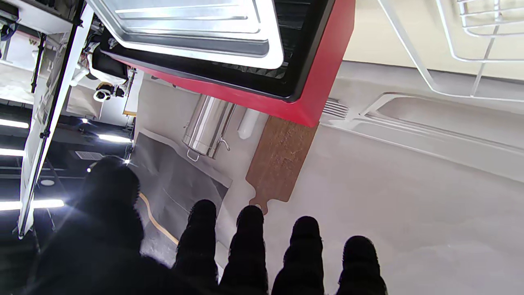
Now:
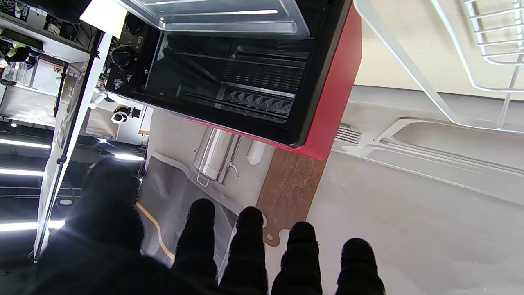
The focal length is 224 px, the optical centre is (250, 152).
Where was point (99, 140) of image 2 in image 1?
[80, 120]
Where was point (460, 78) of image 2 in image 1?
[442, 53]
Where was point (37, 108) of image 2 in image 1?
[13, 84]
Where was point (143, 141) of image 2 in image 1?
[127, 122]
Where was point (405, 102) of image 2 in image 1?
[390, 77]
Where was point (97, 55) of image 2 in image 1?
[80, 24]
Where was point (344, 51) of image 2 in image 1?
[337, 16]
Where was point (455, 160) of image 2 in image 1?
[432, 132]
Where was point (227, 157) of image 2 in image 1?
[217, 133]
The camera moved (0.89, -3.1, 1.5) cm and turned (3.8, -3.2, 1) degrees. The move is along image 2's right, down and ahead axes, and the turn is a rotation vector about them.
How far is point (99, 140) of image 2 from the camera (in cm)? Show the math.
In image 1: (80, 120)
Lens distortion: small
Corrected for the turn = (80, 120) rotated by (-3.8, 3.2, -1) degrees = (100, 139)
Shift in x = 100 − 99 = 1 px, too small to triangulate
Depth by eye ≈ 405.7 cm
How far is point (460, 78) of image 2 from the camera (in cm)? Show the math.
In image 1: (442, 53)
Lens distortion: small
Corrected for the turn = (442, 53) rotated by (-3.8, 3.2, -1) degrees = (457, 62)
Shift in y = 62 − 78 = -16 px
Pixels from centre = 62 − 152 = -90 px
Depth = (focal length × move down − pixels from centre × move ahead) ÷ shift = (224 × (-3.1) − (-90) × 1.5) ÷ (-16) = (-694.4 − (-135)) ÷ (-16) = -559.4 ÷ (-16) = 35.0 cm
